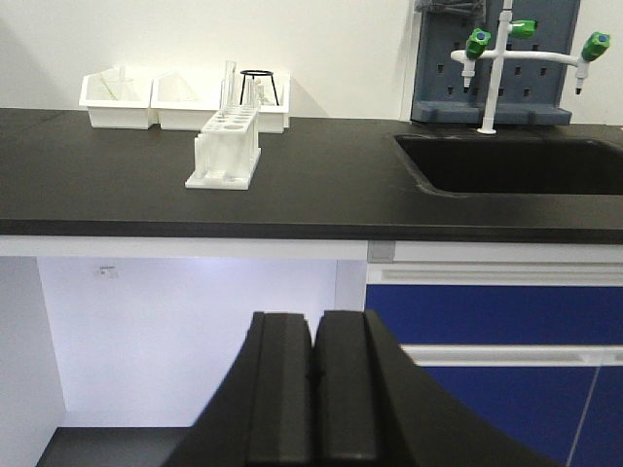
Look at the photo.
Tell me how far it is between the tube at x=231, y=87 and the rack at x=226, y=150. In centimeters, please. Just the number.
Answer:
39.9
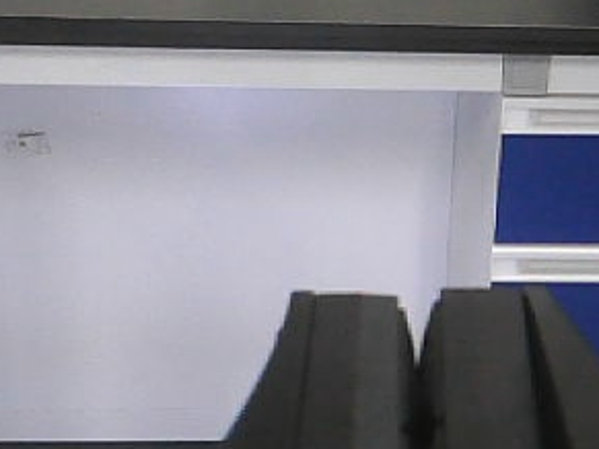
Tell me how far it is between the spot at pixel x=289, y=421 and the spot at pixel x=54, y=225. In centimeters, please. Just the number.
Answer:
124.4
